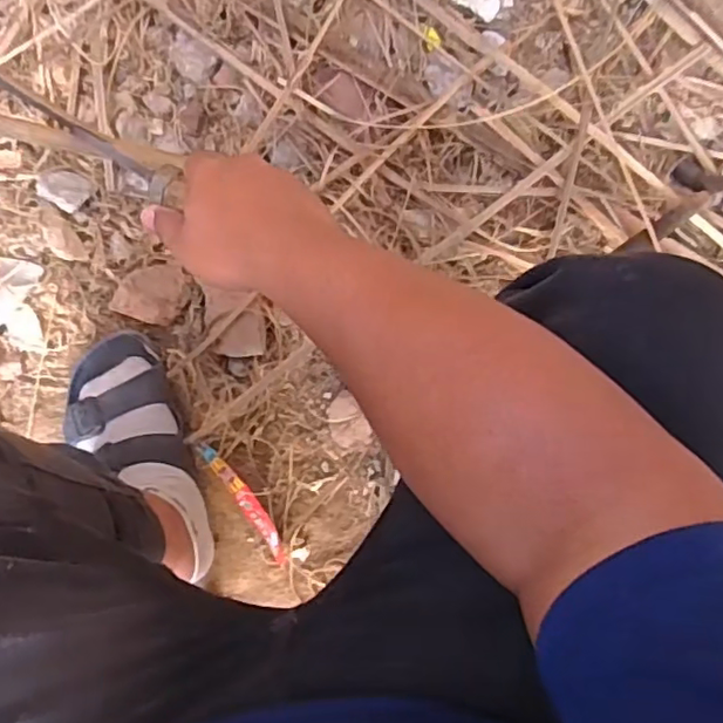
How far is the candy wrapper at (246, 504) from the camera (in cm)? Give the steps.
Edges: (202, 443), (287, 560)
Actual size ≈ 15.6 cm
Size in the image = √((287 - 202)² + (560 - 443)²) = 145 px
Focal length ≈ 680 px
Depth = focal length × actual size / size in the image = 680 × 15.6 / 145 = 73.2 cm
